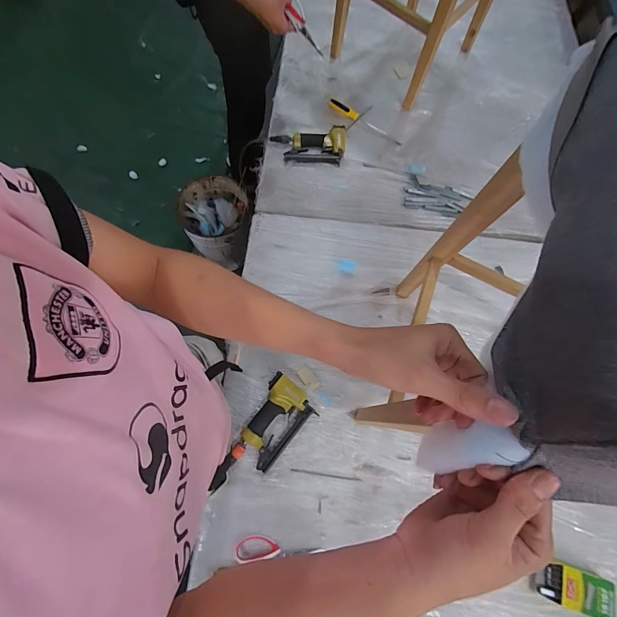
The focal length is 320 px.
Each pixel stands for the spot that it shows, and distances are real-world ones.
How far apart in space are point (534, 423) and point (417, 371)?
7.7cm

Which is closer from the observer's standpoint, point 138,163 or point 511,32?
point 511,32

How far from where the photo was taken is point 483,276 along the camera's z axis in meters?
0.669

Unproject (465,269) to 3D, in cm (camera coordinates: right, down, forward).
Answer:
(32.8, -8.2, 67.8)

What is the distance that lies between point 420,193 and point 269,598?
40.10 inches

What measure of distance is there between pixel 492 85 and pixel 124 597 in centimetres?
165.0

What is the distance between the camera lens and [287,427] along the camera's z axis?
0.775 m

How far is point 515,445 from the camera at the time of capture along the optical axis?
21.7cm

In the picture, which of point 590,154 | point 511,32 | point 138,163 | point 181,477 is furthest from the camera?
point 138,163

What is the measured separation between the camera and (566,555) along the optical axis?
71.6 centimetres

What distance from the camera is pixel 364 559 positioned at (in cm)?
27.5

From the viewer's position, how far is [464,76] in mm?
1207

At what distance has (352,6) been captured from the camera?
1.185 meters

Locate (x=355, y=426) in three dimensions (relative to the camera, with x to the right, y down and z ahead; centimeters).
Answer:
(11.2, 28.6, 78.4)

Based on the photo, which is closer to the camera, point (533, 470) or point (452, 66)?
point (533, 470)

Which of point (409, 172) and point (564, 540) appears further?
point (409, 172)

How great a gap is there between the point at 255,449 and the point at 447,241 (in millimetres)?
619

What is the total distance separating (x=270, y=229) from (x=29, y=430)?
32.53 inches

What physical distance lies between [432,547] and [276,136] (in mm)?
1090

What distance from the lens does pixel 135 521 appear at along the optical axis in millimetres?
226

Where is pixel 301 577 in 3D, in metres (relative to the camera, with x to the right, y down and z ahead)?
(-0.006, 0.237, 0.289)

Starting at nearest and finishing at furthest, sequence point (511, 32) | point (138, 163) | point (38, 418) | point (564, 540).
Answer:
point (38, 418) → point (564, 540) → point (511, 32) → point (138, 163)

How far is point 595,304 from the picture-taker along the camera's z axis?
0.619 ft
